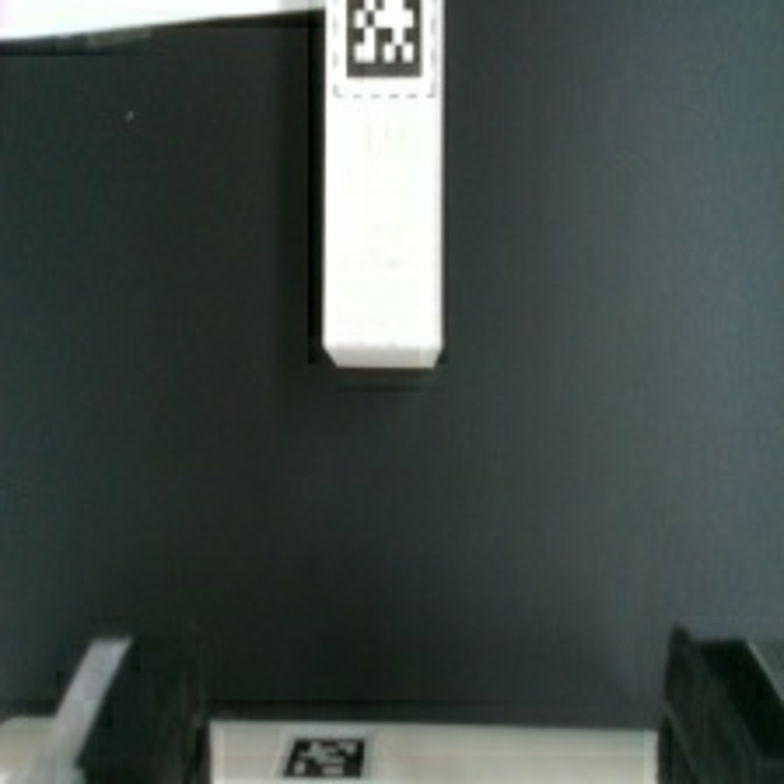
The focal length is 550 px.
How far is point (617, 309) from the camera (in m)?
0.17
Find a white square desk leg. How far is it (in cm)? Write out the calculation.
Location: (386, 57)
Edge pixels: (327, 183), (439, 183)
Apparent size = 439 − 327 = 112 px
Actual size ≈ 2.9 cm
Distance = focal length × actual size / apparent size = 550 × 2.9 / 112 = 14.2 cm
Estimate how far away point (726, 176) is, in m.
0.17
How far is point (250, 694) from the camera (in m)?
0.17
